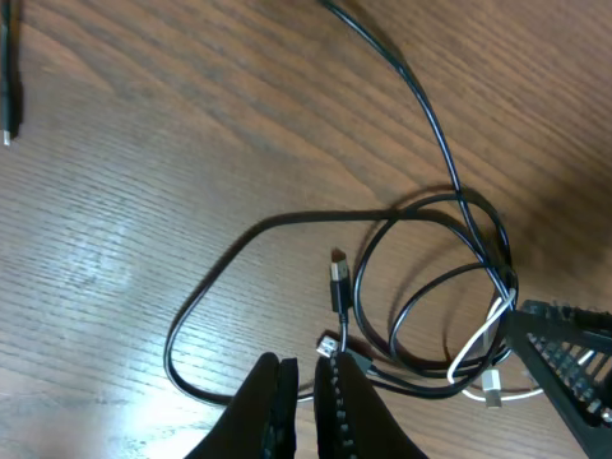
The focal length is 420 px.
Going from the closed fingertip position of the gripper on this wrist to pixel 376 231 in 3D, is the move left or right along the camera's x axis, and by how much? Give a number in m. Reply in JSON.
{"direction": "right", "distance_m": 0.047}

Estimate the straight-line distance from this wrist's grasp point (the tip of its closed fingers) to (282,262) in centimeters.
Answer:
17.3

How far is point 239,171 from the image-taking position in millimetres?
245

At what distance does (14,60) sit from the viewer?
8.14 inches

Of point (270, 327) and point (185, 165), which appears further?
point (270, 327)

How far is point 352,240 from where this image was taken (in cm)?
27.3

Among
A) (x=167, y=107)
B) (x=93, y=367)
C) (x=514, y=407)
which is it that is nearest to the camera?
(x=167, y=107)

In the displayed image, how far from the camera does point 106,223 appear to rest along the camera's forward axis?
238 mm

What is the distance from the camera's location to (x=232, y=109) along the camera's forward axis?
0.771ft

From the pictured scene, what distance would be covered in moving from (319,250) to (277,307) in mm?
48

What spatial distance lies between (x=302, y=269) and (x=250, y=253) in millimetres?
36

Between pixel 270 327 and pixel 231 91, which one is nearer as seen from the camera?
pixel 231 91

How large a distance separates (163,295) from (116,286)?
1.10 inches

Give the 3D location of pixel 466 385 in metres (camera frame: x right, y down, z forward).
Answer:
(0.126, 0.123, 0.323)

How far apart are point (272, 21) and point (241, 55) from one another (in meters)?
0.03

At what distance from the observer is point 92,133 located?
22.3cm

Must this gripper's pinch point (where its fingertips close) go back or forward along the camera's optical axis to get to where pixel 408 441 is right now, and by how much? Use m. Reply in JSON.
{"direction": "back", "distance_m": 0.036}

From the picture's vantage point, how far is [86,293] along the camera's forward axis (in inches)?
9.73

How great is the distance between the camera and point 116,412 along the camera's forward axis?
274 millimetres

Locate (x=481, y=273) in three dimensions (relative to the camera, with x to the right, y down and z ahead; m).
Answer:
(0.129, 0.032, 0.302)

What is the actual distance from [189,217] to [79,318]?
9.2 centimetres

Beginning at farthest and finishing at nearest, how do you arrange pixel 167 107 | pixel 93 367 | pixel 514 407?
pixel 514 407, pixel 93 367, pixel 167 107

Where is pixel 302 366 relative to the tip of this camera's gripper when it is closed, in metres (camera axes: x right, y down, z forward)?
(-0.002, 0.063, 0.198)

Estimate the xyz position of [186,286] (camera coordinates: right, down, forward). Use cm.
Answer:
(-7.4, 3.5, 25.9)

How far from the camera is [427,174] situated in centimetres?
27.1

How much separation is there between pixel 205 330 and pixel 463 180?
0.649ft

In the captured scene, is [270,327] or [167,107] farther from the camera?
[270,327]
